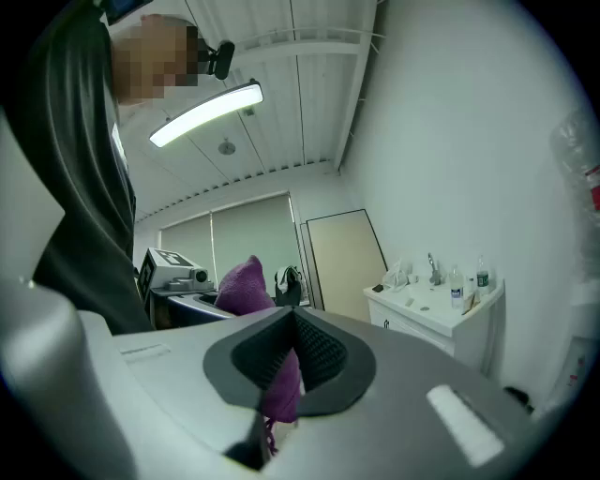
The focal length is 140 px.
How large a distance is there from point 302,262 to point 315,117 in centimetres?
225.4

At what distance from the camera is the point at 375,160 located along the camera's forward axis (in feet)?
4.797

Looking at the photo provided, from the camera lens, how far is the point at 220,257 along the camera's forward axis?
268.4 cm

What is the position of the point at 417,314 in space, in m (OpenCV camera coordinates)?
(0.604, 0.400, 0.542)

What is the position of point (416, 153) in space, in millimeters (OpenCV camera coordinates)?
(945, -668, 846)

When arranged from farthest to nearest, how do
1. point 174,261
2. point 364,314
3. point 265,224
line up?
1. point 265,224
2. point 364,314
3. point 174,261

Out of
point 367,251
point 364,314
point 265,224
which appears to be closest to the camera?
point 364,314

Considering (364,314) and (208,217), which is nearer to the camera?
(364,314)

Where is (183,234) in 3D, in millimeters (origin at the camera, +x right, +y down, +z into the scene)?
(-2775, -33, 2847)

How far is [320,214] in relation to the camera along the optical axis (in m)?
2.515

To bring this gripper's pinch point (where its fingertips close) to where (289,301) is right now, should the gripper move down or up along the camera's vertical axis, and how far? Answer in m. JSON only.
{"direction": "down", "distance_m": 0.635}

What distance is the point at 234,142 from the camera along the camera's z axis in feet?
5.564

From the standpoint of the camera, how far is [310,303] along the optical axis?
237.7cm

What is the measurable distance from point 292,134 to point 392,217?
1.753m

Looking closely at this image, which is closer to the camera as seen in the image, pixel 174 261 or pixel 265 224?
pixel 174 261

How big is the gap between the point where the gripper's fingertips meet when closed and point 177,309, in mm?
128

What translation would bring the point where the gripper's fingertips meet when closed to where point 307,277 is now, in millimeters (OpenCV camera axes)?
(160, 652, 2282)

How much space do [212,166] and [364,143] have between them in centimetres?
235.6

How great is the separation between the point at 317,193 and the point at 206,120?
202.9 centimetres

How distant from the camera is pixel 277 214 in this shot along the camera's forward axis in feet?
8.992

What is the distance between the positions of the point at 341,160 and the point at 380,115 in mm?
1431

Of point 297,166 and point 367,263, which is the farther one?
point 297,166

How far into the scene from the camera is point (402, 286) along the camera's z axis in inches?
43.51

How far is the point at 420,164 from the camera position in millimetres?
852

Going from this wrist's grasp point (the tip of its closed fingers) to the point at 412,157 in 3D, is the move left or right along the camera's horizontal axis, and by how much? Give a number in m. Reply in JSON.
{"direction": "right", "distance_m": 0.960}

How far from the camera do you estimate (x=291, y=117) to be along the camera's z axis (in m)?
1.518

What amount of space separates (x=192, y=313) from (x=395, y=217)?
68.59 inches
